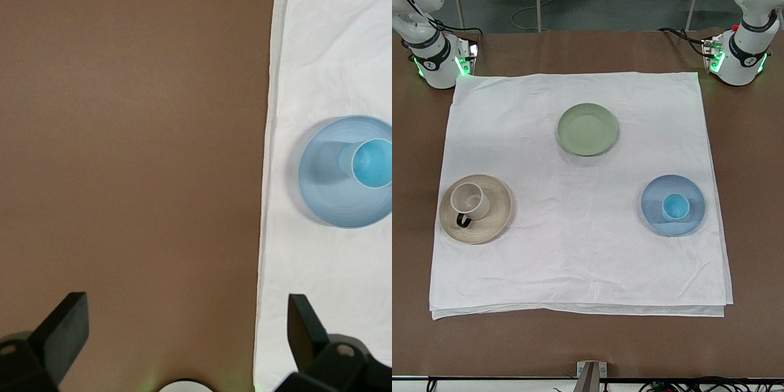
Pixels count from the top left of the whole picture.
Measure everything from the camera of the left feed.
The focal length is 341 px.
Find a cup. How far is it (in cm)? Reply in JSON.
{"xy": [375, 163], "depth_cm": 55.3}
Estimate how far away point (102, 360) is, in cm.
67.6
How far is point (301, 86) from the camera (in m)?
0.578
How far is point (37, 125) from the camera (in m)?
0.599
